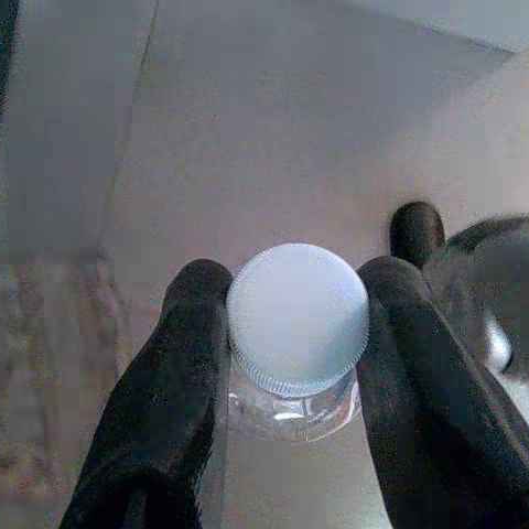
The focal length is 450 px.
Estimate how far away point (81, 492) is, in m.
0.057
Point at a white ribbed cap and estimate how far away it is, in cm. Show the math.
Location: (298, 300)
Edges: (298, 244), (298, 396)
Size in the image = 396 − 244 = 152 px
Physical size ≈ 2.9 cm
Depth = focal length × physical size / size in the image = 450 × 2.9 / 152 = 8.6 cm
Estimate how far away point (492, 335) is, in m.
0.224
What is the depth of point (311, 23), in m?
0.584
